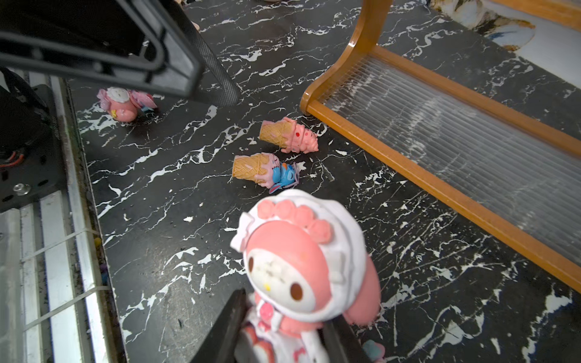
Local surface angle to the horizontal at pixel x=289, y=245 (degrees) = 20
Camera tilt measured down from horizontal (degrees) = 61
